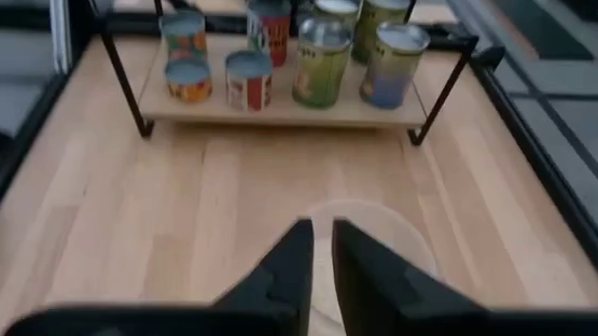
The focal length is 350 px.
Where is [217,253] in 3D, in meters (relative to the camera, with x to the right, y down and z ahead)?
(-0.093, 0.097, 0.389)

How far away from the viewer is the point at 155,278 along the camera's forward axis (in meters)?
0.364

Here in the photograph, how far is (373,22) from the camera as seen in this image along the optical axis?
52.0 cm

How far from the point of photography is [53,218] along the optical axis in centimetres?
39.6

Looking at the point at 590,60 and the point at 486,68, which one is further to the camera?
the point at 590,60

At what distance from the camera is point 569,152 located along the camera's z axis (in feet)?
6.916

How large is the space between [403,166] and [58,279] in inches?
17.48

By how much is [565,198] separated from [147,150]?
57.3cm

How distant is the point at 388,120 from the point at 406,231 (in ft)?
0.587

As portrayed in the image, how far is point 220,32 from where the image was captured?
64.4 cm

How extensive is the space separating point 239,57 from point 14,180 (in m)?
0.325

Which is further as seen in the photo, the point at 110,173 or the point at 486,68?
the point at 486,68

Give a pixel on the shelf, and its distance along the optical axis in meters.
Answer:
[280, 109], 0.488 meters

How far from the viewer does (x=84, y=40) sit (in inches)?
24.47

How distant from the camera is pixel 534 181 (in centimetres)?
50.6

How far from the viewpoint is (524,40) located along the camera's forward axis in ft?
9.688

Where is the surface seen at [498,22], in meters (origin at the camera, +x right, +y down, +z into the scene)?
(1.768, -1.296, 3.133)

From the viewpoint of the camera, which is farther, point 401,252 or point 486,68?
point 486,68
